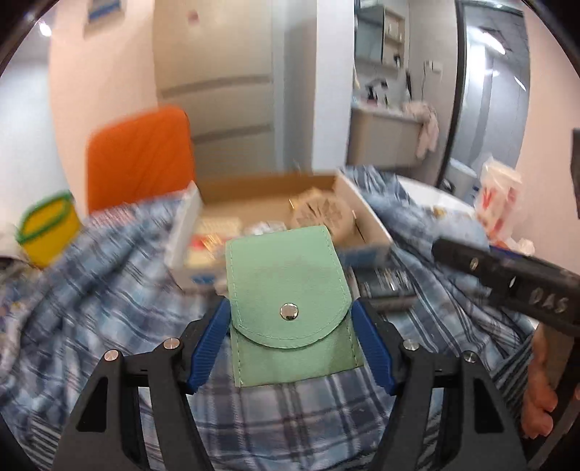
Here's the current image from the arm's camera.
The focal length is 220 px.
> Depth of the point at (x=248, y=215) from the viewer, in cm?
32.5 centimetres
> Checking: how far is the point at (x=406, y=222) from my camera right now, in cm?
27.5 centimetres
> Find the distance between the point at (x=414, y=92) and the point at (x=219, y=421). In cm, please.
232.3 centimetres
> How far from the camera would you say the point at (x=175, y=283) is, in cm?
22.8 centimetres
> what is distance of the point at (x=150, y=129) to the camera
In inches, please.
15.2 inches
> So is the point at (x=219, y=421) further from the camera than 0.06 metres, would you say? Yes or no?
yes
